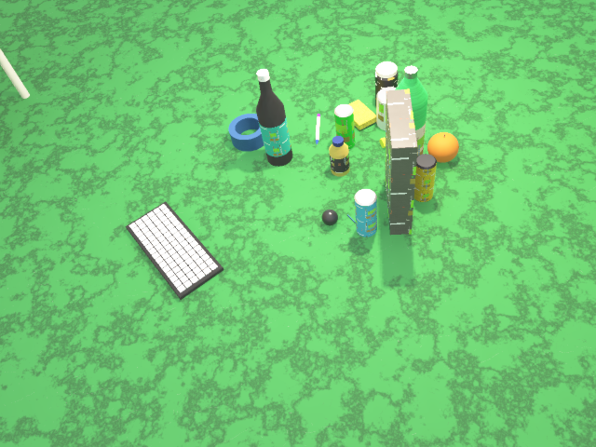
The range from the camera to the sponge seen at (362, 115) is 162 cm.
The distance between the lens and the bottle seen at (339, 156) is 146 cm.
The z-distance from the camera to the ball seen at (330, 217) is 139 cm.
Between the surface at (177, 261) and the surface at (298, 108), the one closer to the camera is the surface at (177, 261).
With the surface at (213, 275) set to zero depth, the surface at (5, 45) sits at 81 cm.
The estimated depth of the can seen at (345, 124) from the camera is 150 cm.
